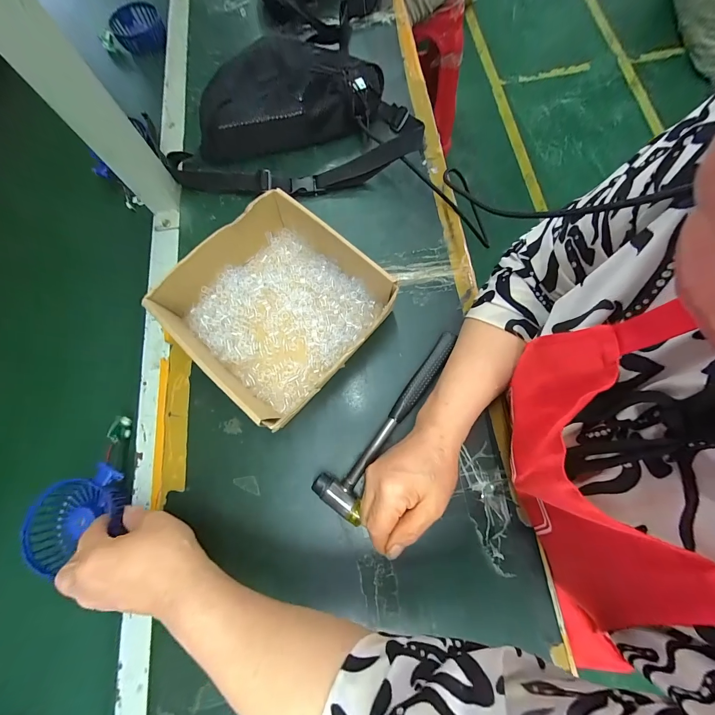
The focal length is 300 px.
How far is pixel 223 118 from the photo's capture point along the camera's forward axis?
15.79 inches

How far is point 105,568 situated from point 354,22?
0.802m

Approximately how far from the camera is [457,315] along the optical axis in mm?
389

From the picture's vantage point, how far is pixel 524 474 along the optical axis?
268 mm

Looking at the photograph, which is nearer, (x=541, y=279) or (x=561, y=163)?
(x=541, y=279)

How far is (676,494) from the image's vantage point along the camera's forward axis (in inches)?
7.55

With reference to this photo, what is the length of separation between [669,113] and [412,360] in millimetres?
1977

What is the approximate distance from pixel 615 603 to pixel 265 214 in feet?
1.602

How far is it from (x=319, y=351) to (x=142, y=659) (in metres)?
0.357

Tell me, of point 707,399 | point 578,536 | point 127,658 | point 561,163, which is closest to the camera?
point 707,399

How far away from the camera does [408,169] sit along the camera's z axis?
426 millimetres

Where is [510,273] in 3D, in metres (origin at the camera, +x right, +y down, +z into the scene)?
(0.162, -0.088, 0.320)

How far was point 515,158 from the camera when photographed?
50.34 inches

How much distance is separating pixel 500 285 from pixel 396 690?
1.106 feet

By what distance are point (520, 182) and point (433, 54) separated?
1.988 feet

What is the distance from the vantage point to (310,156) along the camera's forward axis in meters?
0.459

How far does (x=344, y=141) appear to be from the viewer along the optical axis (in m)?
0.459

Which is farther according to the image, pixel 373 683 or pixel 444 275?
pixel 444 275

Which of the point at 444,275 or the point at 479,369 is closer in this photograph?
the point at 479,369

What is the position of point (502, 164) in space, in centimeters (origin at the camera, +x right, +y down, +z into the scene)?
(63.1, -84.1, 131.9)

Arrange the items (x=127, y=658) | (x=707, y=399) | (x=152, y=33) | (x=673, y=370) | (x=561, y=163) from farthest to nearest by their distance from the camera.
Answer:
(x=561, y=163)
(x=152, y=33)
(x=127, y=658)
(x=673, y=370)
(x=707, y=399)

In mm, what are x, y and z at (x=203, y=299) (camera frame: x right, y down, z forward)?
(-192, -73, 378)

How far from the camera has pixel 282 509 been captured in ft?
1.087
